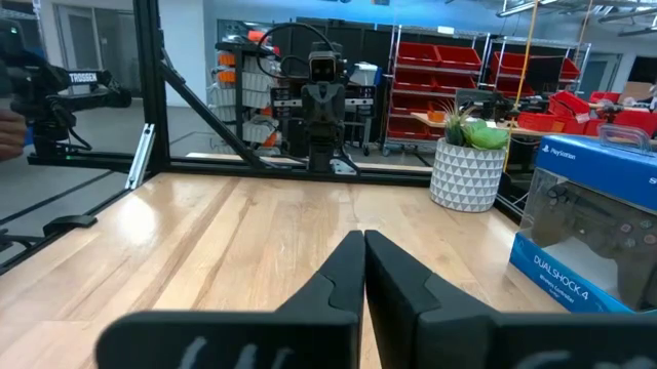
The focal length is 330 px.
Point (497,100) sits 2.67 m from the camera.
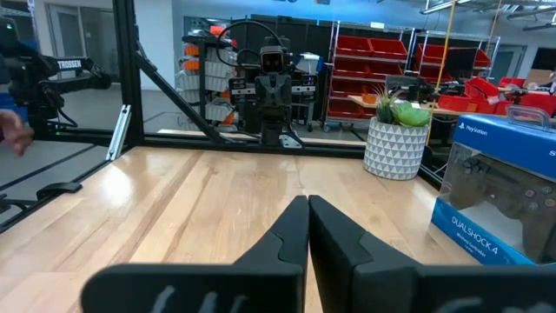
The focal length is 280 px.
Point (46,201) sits 0.45 m from the camera.
